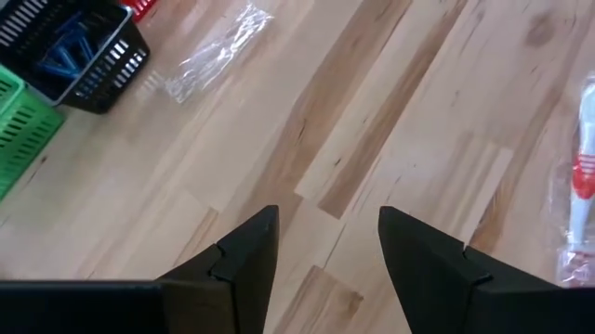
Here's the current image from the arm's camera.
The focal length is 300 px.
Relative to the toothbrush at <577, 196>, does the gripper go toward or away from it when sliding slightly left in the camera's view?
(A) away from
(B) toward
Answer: A
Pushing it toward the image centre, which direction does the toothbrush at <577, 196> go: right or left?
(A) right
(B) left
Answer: B
